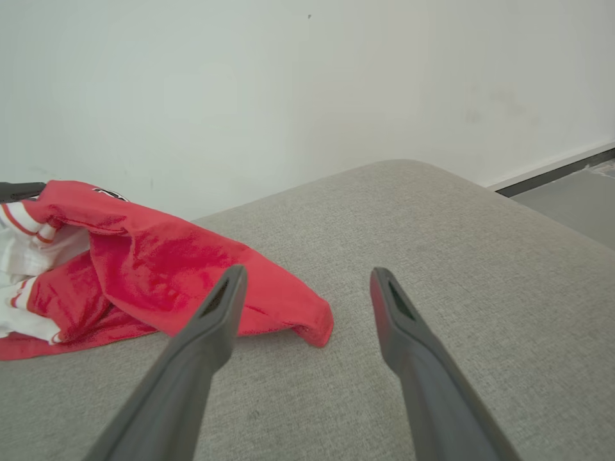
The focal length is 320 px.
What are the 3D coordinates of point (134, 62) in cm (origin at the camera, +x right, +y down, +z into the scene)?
(-24.6, -23.9, 44.1)

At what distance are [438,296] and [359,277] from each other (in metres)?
0.06

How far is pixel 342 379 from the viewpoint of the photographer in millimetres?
170

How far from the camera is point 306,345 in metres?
0.19

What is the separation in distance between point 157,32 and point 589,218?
0.97 m

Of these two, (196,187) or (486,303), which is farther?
(196,187)

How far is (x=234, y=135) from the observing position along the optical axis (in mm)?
528

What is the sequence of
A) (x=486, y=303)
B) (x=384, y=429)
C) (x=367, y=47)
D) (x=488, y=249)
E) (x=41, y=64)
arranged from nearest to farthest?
(x=384, y=429) < (x=486, y=303) < (x=488, y=249) < (x=41, y=64) < (x=367, y=47)

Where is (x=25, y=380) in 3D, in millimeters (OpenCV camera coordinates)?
(-200, 107, 217)

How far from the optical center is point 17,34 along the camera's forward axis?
0.39m

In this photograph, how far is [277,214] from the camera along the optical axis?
1.129 feet

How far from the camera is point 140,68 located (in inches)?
17.56

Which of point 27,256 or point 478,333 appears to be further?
point 27,256

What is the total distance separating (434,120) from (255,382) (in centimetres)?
62.5

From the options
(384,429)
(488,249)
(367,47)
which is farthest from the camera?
(367,47)

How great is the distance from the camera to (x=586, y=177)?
0.85 meters

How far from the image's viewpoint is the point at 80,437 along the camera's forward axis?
175 millimetres

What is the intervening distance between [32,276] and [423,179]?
0.36m

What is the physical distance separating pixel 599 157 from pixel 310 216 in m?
1.01

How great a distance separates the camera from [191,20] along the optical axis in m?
0.44

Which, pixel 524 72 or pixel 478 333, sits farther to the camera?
pixel 524 72

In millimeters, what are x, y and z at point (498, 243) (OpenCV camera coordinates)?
(142, 10, 232)

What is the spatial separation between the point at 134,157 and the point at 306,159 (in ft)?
0.94
